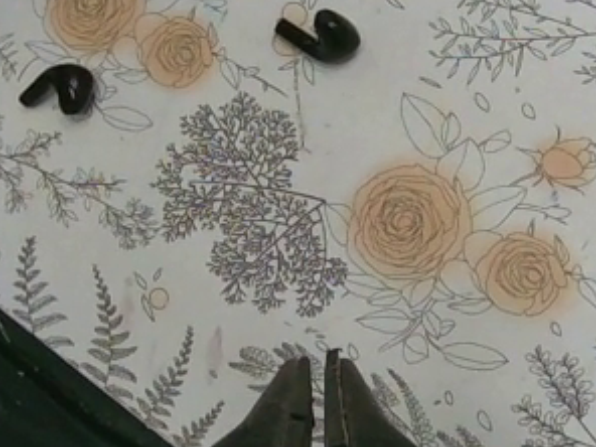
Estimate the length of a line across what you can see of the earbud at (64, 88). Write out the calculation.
Actual size ≈ 2.3 cm
Edges: (34, 81), (93, 95)
Size in the image = √((93 - 34)² + (95 - 81)²) = 61 px
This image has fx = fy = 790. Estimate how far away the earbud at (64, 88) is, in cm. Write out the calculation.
Distance = focal length × actual size / size in the image = 790 × 2.3 / 61 = 29.8 cm
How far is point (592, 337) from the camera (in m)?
0.248
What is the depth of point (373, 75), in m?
0.273
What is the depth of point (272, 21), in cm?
28.3
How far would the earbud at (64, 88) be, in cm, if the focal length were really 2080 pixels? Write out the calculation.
Distance = focal length × actual size / size in the image = 2080 × 2.3 / 61 = 78.4 cm
